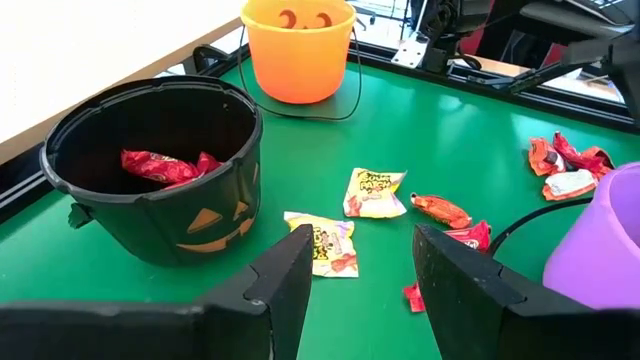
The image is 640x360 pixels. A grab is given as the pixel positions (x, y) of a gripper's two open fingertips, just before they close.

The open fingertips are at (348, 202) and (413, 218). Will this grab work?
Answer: No

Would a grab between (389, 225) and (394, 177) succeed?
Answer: Yes

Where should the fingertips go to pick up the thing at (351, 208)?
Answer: [[346, 175], [407, 190]]

